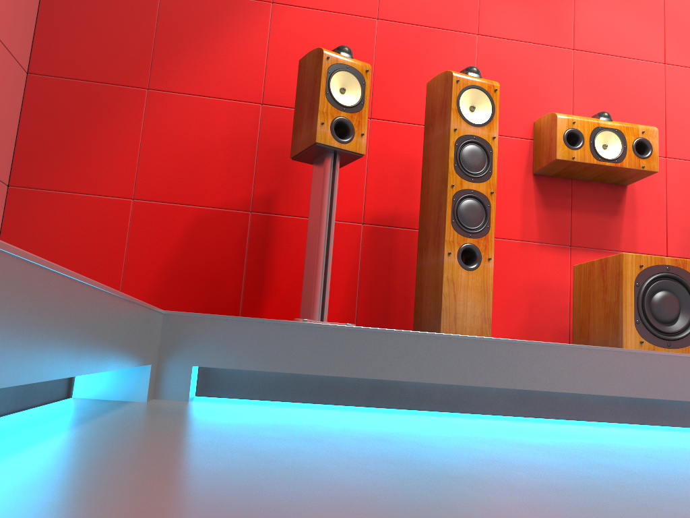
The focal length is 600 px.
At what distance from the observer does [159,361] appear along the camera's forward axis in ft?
5.63

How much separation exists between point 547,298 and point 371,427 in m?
1.63

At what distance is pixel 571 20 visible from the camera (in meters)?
3.01

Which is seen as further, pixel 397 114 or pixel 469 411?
pixel 397 114

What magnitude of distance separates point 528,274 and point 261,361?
59.5 inches

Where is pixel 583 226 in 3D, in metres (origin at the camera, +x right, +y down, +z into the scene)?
(1.14, -0.15, 2.85)

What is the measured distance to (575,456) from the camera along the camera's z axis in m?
1.18

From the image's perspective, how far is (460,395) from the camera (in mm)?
2038

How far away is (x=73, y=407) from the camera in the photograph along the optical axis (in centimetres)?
136

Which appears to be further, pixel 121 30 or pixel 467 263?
pixel 121 30

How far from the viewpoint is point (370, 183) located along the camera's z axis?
107 inches

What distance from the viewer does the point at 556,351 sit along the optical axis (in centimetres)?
190

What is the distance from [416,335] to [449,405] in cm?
35

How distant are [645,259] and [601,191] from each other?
78 cm

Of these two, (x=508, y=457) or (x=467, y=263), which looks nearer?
(x=508, y=457)

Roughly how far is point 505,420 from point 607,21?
87.6 inches

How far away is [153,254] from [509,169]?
1669 millimetres

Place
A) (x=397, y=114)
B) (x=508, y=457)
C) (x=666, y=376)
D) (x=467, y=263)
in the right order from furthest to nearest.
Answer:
1. (x=397, y=114)
2. (x=467, y=263)
3. (x=666, y=376)
4. (x=508, y=457)

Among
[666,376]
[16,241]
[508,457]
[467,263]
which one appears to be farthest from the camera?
[16,241]

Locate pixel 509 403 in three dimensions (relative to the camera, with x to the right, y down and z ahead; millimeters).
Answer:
(568, 496, 2059)

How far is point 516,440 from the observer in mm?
1371

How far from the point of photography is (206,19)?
8.91 ft

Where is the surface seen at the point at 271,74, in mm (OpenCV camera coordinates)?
(-333, -840, 2725)
